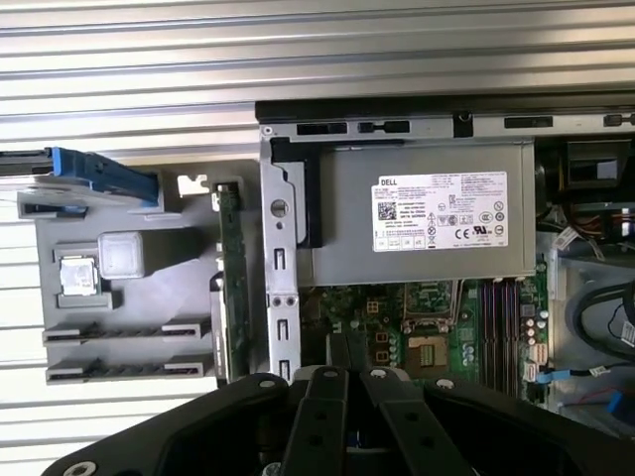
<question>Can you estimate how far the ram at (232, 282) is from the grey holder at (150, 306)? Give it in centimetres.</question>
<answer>Estimated: 11.0 centimetres.</answer>
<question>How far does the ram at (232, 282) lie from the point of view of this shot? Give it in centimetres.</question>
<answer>Estimated at 31.5 centimetres.</answer>
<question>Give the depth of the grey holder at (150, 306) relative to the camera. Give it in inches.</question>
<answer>14.6 inches or so.</answer>
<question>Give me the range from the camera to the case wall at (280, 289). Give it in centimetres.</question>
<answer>It's about 20.9 centimetres away.</answer>
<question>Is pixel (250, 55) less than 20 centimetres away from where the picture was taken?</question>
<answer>No.</answer>
